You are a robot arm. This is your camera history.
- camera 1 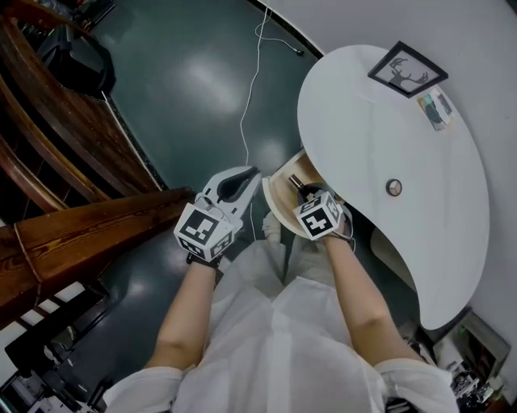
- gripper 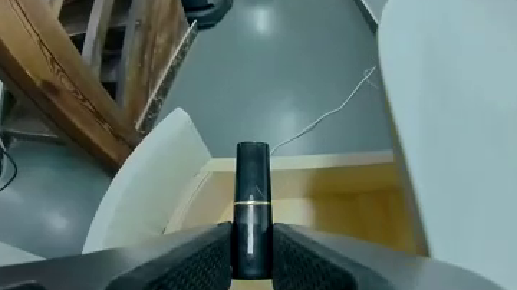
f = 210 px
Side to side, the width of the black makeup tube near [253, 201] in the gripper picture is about 21 mm.
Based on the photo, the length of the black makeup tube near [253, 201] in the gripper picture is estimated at 77 mm.
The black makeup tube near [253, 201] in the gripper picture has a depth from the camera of 115 mm.
